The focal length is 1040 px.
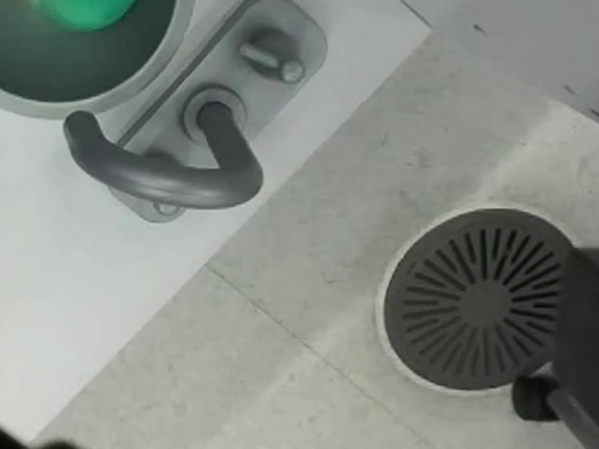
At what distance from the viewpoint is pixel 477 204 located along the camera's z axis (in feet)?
3.877

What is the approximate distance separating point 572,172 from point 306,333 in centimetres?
33.4

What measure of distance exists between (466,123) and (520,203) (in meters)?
0.115

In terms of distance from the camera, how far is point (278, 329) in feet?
3.951

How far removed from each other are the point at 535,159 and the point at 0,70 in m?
0.718

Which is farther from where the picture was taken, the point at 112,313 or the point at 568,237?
the point at 568,237

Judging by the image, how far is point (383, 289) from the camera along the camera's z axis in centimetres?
119.0

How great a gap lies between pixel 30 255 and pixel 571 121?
0.695 m

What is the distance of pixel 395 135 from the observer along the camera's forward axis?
1.133m

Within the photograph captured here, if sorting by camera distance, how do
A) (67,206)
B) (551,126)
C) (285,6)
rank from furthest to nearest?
(551,126), (67,206), (285,6)

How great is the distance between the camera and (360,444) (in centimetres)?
129.1

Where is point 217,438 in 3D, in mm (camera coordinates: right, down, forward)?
(-99, 254, 1251)

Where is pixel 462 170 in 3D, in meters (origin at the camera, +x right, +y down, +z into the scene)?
(0.168, -0.058, 1.164)

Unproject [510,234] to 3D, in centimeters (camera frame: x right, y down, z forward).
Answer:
(21.8, 0.9, 117.3)

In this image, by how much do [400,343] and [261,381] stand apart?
165mm

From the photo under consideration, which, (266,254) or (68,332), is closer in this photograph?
(68,332)

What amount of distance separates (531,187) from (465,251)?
101 mm

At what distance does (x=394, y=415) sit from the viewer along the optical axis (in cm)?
128.1

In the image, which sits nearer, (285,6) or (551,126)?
(285,6)

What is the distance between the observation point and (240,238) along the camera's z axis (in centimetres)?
115.1

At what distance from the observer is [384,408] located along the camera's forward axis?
1275 millimetres

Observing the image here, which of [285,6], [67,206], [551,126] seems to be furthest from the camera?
[551,126]

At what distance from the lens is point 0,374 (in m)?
0.681
